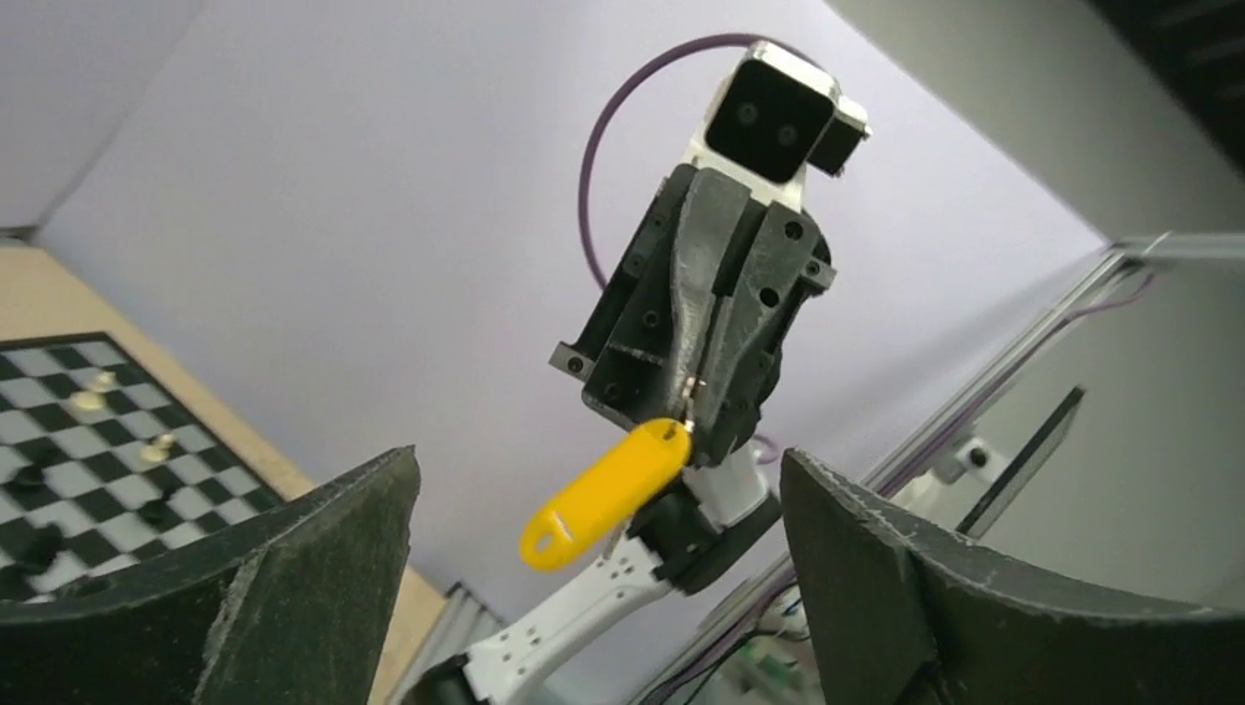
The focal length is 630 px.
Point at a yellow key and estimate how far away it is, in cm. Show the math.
Position in the image: (637, 469)
Endpoints: (527, 561), (685, 427)
Span in the image = √((685 − 527)² + (561 − 427)²) = 207 px
Actual span ≈ 5.0 cm
Distance = focal length × actual span / span in the image = 630 × 5.0 / 207 = 15.2 cm
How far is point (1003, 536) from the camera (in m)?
2.436
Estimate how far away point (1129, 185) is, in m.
2.096
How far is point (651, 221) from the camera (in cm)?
24.7
